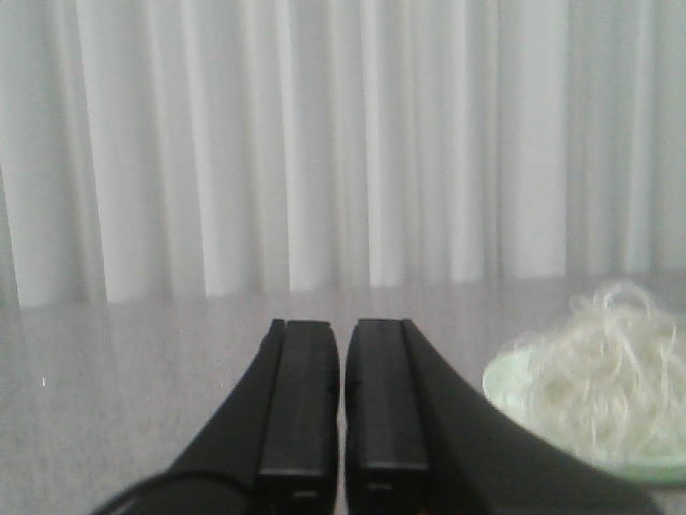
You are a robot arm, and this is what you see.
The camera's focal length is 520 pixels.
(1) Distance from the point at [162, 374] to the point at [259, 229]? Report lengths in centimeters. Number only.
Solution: 34.4
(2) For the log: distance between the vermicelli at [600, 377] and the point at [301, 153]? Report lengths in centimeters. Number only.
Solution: 54.4
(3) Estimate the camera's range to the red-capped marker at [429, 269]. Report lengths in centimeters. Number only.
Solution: Not in frame
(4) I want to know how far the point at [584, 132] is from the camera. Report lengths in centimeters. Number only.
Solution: 81.8
